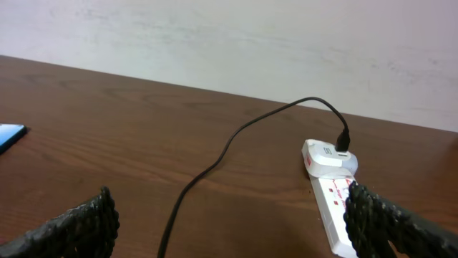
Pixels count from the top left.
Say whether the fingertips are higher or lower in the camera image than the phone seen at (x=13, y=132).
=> lower
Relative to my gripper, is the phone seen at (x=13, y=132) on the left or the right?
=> left
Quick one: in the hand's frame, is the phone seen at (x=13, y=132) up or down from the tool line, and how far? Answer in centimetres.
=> 8.4 down
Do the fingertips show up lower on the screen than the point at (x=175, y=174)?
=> yes
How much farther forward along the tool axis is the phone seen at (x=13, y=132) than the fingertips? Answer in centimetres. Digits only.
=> 25.0
